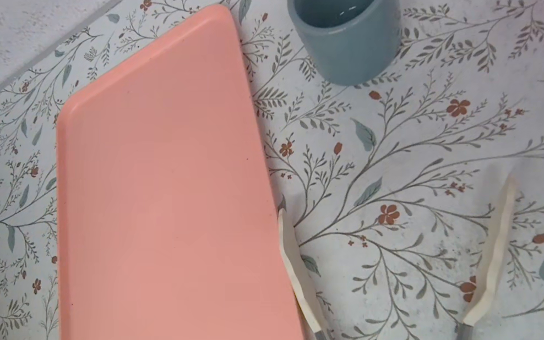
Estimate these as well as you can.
what depth is the spot at pixel (47, 67) at
[m] Format: JSON Answer: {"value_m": 0.548}
From this vantage point, how far off is the spot at pixel (125, 115), in m? Format: JSON Answer: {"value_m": 0.440}
Depth of the spot at pixel (69, 199) from the viewer, in m? Format: JSON Answer: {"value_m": 0.436}
the spot at pixel (105, 256) further than 0.84 m from cam
Format: JSON Answer: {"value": false}
Please compare the spot at pixel (259, 22) and the spot at pixel (228, 335) and say which is nearer to the camera. Format: JSON Answer: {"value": "spot at pixel (228, 335)"}
